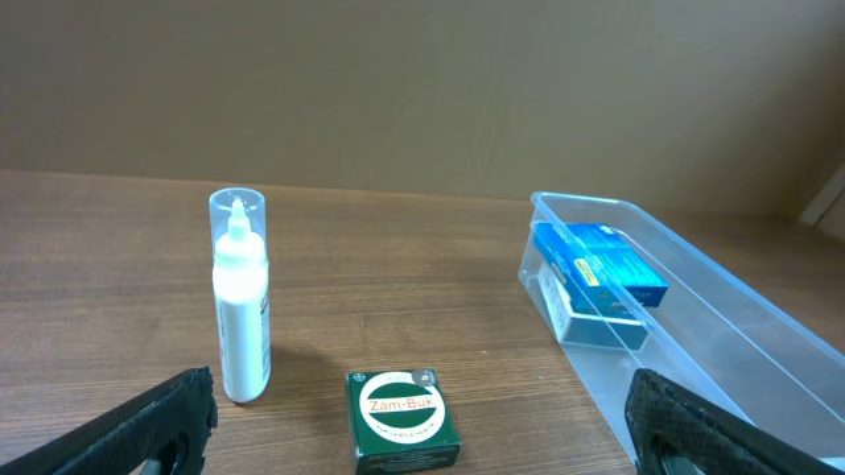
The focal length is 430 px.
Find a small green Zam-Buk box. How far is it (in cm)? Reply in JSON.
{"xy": [405, 441], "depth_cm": 25.6}
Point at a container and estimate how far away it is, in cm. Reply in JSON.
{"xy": [726, 345], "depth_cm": 36.0}
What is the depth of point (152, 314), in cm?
34.2
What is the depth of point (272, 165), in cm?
57.2
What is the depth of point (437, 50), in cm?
54.4
